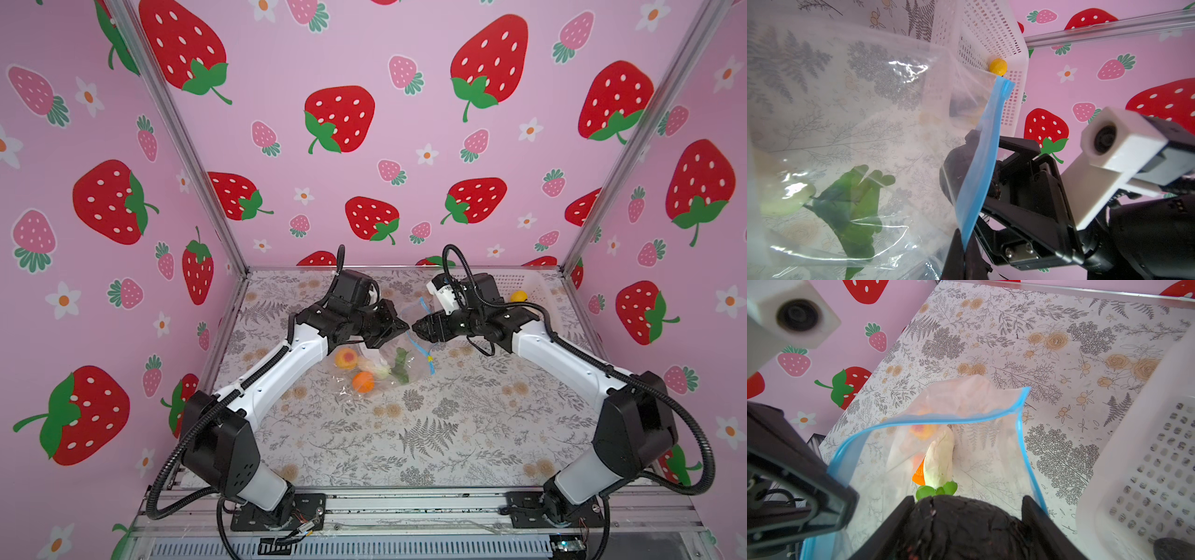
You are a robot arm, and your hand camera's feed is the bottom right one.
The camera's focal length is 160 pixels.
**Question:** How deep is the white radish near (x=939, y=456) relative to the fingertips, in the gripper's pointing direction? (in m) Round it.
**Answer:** 0.14 m more.

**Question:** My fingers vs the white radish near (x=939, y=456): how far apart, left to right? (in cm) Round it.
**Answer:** Probably 4 cm to the left.

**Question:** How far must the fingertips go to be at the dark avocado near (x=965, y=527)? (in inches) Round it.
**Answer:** About 1 in from the dark avocado near (x=965, y=527).

